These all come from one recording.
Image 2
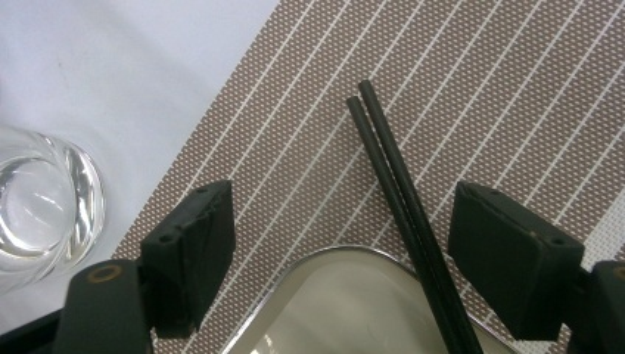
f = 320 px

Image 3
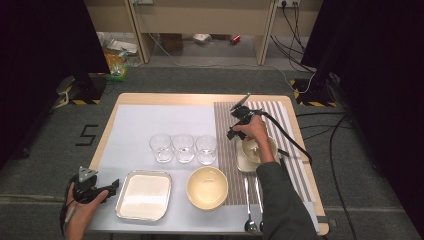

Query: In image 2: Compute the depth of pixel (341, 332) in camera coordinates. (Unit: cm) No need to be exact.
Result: 13
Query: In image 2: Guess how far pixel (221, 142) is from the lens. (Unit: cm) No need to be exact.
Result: 14
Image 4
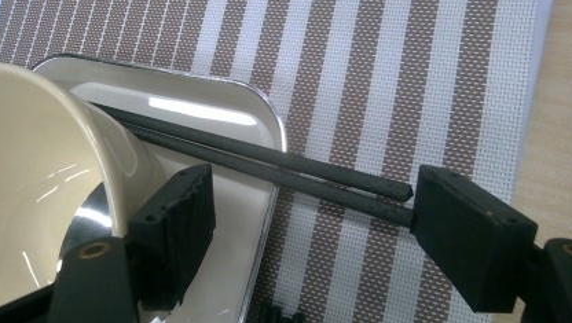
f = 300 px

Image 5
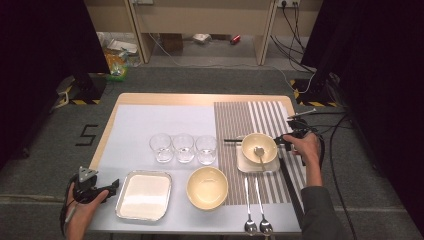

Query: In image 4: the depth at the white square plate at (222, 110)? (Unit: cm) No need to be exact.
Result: 14
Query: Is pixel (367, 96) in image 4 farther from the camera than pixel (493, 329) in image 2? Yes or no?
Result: yes
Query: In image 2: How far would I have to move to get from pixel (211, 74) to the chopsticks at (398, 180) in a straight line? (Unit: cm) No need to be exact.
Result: 9
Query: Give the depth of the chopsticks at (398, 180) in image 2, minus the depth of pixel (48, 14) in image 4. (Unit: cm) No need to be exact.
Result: -6
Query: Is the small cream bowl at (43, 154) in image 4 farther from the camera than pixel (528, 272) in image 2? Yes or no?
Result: yes
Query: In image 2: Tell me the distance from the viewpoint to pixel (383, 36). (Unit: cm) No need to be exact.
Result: 13
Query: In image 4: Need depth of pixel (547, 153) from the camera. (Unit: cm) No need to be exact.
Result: 13
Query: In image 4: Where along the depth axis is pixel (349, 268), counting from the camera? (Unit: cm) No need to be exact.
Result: 12
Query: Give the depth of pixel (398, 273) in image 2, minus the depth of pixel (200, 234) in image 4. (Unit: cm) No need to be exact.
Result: 4
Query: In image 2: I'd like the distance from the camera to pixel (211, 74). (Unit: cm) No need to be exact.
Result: 14
